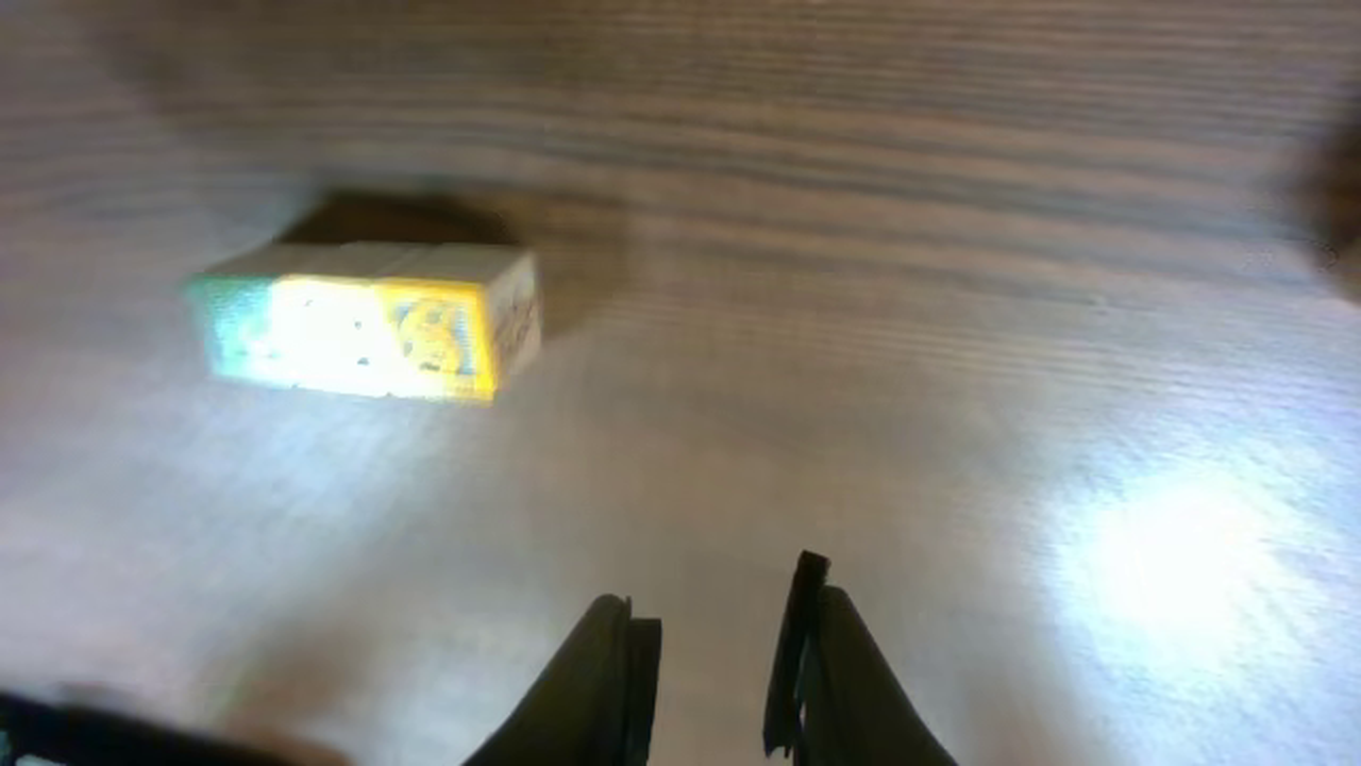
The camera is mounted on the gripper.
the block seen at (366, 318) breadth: 4.4 centimetres
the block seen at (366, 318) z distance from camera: 18.4 centimetres
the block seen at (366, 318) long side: 10.0 centimetres
